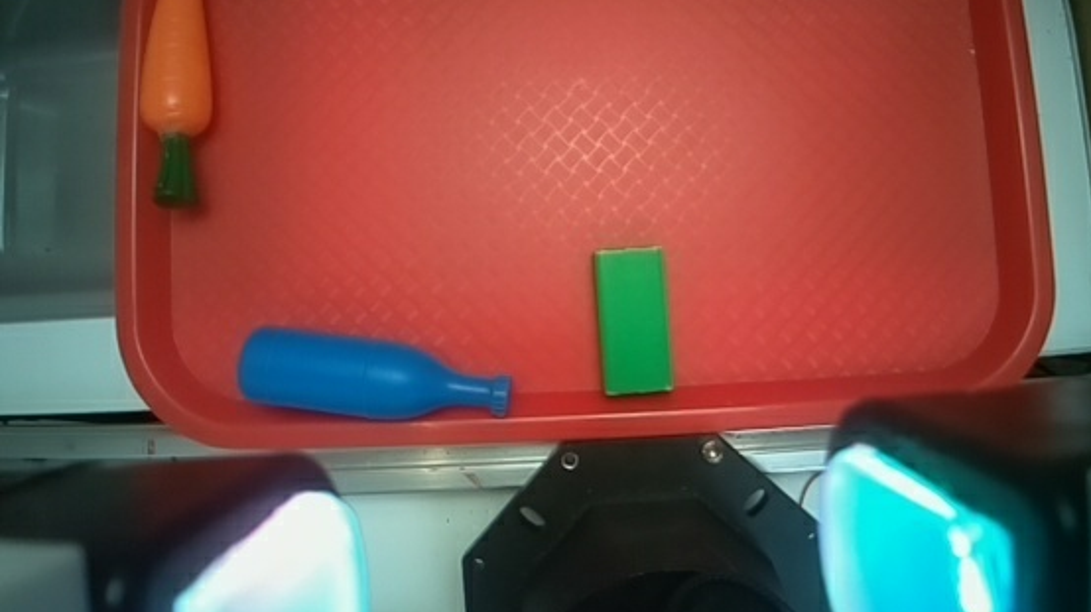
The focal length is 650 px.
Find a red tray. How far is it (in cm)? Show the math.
Location: (1005, 81)
Endpoints: (119, 124), (1032, 94)
Size in pixels = sqrt((1032 - 119)**2 + (124 - 94)**2) = 913 px
Real size ~ 42.3 cm
Distance = focal length * real size / size in pixels = 650 * 42.3 / 913 = 30.1 cm
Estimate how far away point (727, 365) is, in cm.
29.6
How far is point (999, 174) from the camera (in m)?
0.302
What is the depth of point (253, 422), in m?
0.277
